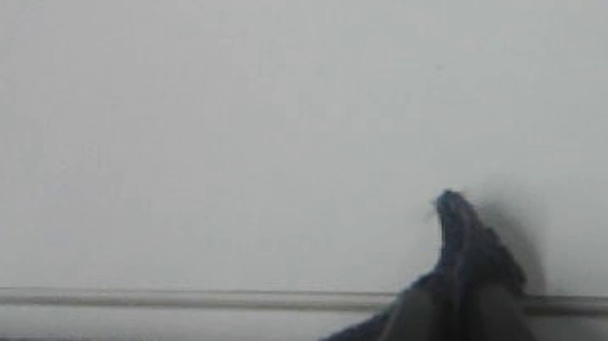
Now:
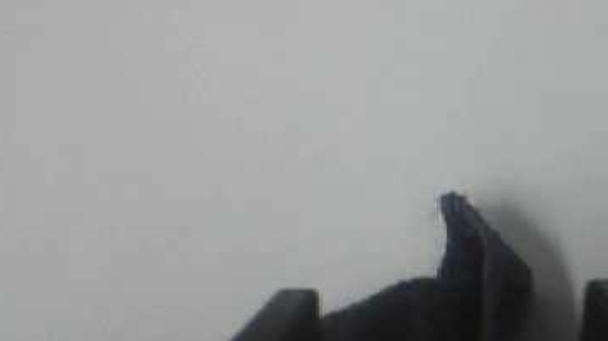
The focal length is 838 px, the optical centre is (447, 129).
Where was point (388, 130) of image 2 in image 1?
out of view
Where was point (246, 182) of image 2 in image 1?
[430, 73]
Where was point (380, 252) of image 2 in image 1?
out of view
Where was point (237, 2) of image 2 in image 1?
out of view
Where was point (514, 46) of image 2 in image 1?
out of view
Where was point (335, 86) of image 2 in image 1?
out of view
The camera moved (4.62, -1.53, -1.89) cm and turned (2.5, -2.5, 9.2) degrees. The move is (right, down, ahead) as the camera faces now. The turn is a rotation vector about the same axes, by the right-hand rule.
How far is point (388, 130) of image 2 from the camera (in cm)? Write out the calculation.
Same point in image 1: out of view, so can't triangulate
Estimated depth: about 17.0 cm
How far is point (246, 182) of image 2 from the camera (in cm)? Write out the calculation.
Same point in image 1: (430, 73)
Lens distortion: small
With the camera's turn undone = (430, 73) rotated by (-2.5, 2.5, -9.2) degrees = (461, 110)
Parallax in x = 461 - 246 = 215 px
Pixels from centre = 461 - 447 = 14 px
Depth = (focal length * move right - pixels from centre * move ahead) / parallax = (838 * 4.62 - 14 * (-1.89)) / 215 = (3871.56 - (-26.46)) / 215 = 3898.02 / 215 = 18.1 cm
